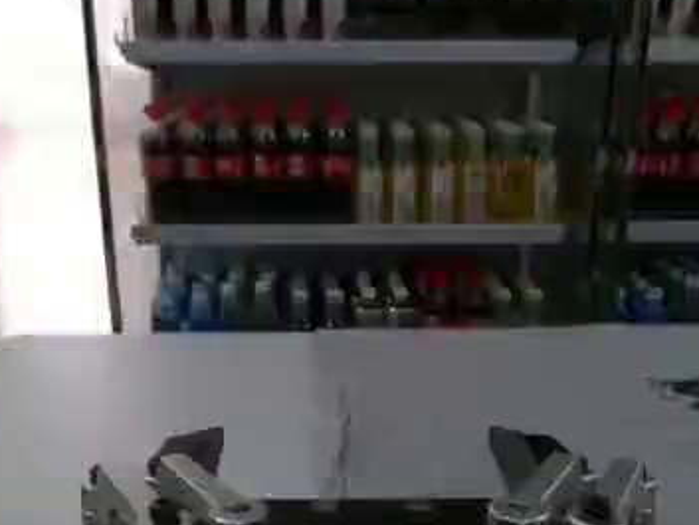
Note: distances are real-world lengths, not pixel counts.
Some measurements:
distance the point at [84, 167] to the point at [490, 240]	1.26 meters
distance the point at [393, 359] to the point at [200, 232]	0.85 meters
distance the point at [402, 102] to the point at [515, 230]	0.47 meters
camera-to-point at [490, 240] distance	1.36 meters
the point at [84, 167] vs the point at [402, 102] farther	the point at [84, 167]
the point at [200, 232] z distance from camera	1.32 meters
farther item, the point at [48, 468] vs the point at [515, 230]	the point at [515, 230]
